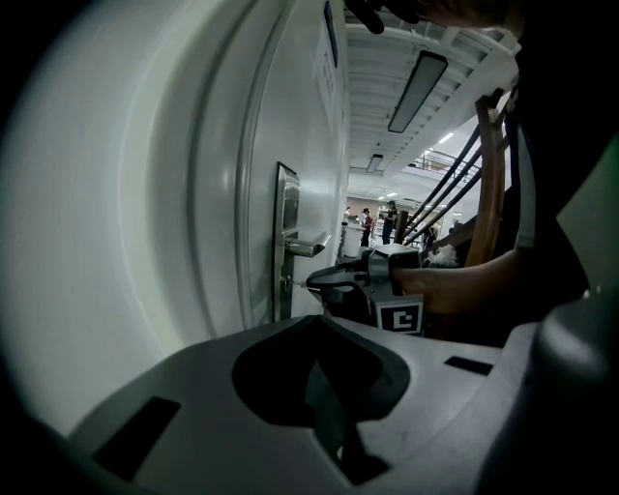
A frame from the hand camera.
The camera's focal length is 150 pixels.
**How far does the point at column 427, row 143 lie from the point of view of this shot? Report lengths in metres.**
1.659 metres.

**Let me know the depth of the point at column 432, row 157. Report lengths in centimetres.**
330.4 centimetres.

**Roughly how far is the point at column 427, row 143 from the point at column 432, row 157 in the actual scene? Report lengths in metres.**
2.747 metres.

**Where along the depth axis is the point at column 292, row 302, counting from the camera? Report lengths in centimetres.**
33.5 centimetres.

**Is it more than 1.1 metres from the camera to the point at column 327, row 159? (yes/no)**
No.

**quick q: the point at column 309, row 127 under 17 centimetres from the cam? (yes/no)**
No.

